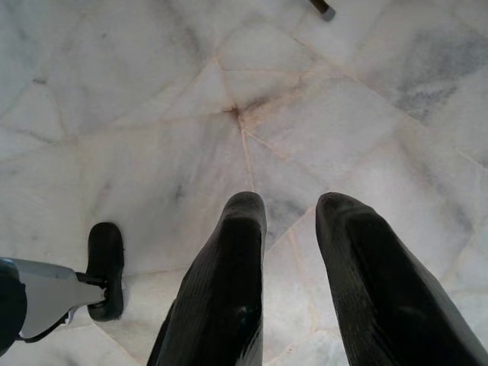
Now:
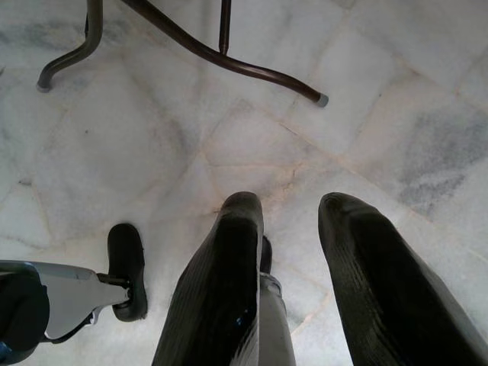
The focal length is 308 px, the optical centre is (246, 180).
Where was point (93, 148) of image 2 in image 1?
[109, 50]
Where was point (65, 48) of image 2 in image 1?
out of view
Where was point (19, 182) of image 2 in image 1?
[34, 80]
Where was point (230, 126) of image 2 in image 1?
[242, 35]
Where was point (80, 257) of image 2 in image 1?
[92, 150]
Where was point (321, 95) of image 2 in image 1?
[328, 8]
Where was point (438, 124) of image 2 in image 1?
[434, 40]
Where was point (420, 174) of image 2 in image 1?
[417, 84]
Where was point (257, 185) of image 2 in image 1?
[266, 88]
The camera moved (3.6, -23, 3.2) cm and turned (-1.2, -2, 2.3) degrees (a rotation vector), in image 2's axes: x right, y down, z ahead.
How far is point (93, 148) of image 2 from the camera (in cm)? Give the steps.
Match in image 1: (109, 50)
Lens distortion: small
Without the rotation = (109, 50) rotated by (1.2, 2, -2.3) degrees = (115, 50)
Disparity in y = 50 - 148 = -98 px
Pixels from centre = 50 - 180 = -130 px
Depth = (focal length * move down - pixels from centre * move ahead) / disparity = (308 * (-23) - (-130) * 3.2) / (-98) = (-7084 - (-416)) / (-98) = -6668 / (-98) = 68.0 cm
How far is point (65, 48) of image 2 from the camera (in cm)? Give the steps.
Match in image 1: out of view, so can't triangulate
Depth by eye ~ 70.9 cm
